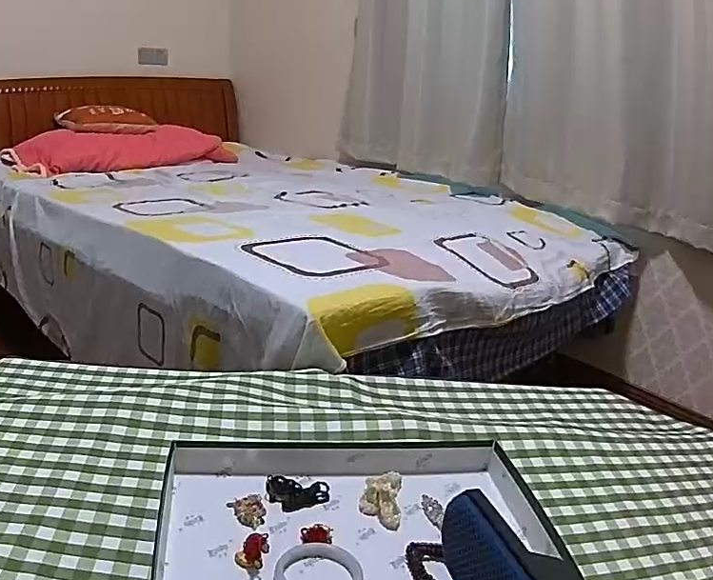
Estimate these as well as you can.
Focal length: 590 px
Which of these two is further from the camera: point (173, 145), point (192, 226)?
point (173, 145)
How much distance separates the camera from point (194, 1)? Answer in cm. Just the number.
280
Report the depth value at point (13, 138). Answer in cm. Just the number.
219
Tell me the distance between the camera and point (163, 576). Answer in cm. Just the number.
39
Where along the depth axis is point (211, 8), counting from the camera? Answer in cm. Just the number.
289
Report the depth value at point (247, 434). Answer in cm. Just the number.
60
